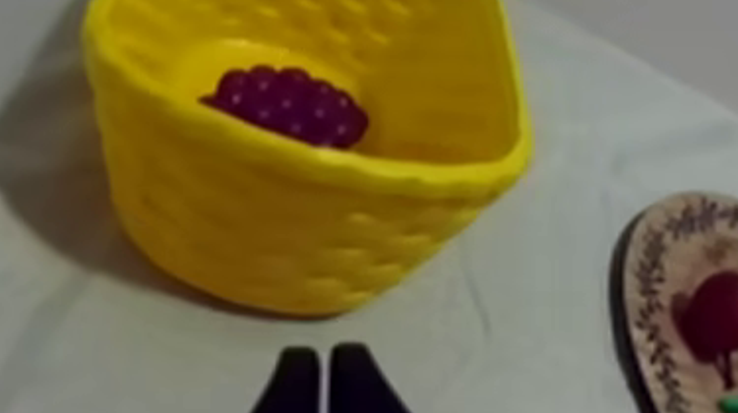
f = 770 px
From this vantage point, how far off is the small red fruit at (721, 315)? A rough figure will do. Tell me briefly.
Roughly 414 mm from the viewpoint.

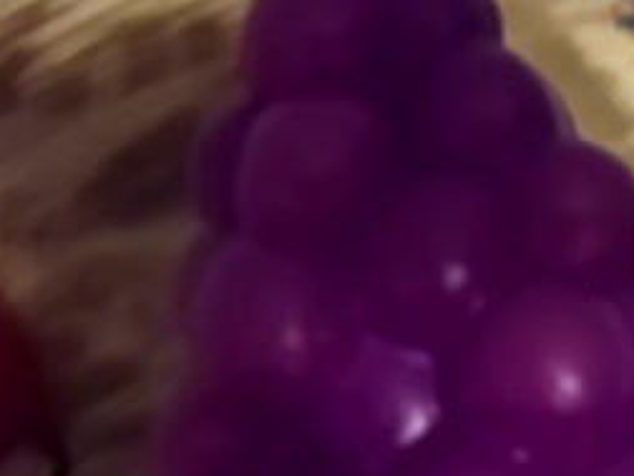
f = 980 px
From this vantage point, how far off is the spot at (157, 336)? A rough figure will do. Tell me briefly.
Roughly 287 mm from the viewpoint.

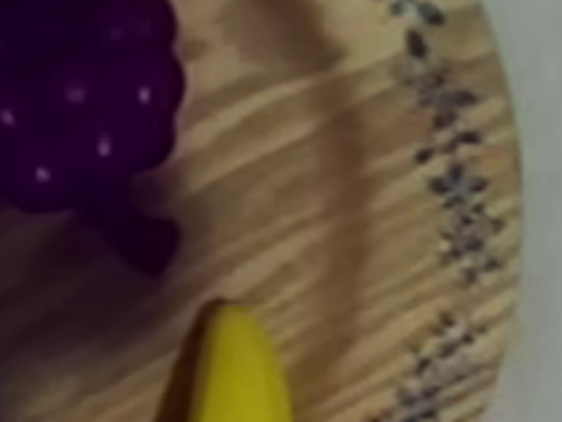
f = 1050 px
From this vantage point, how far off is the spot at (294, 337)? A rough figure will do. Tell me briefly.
Roughly 323 mm from the viewpoint.

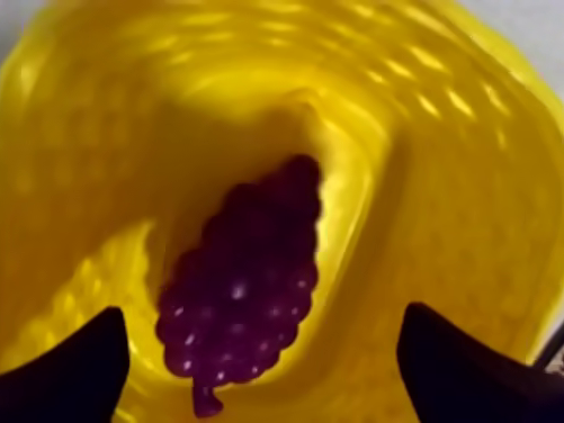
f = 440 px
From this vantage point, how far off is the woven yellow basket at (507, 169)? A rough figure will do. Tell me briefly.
Roughly 149 mm from the viewpoint.

